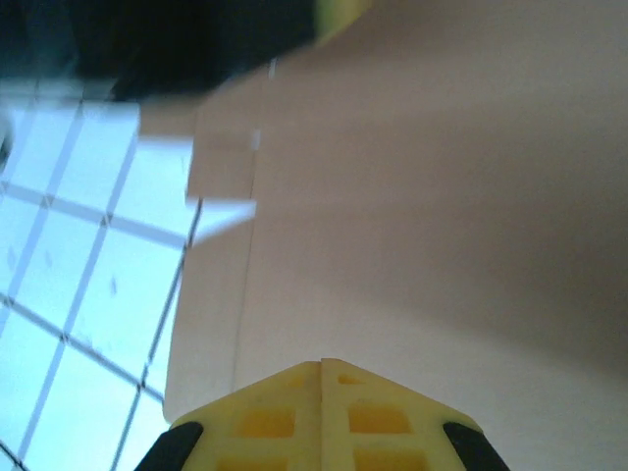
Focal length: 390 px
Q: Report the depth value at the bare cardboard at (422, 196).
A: 7.9 in
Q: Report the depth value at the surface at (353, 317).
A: 8.0 in
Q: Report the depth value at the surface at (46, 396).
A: 11.9 in
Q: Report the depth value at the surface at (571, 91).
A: 7.1 in
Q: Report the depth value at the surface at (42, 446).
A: 11.4 in
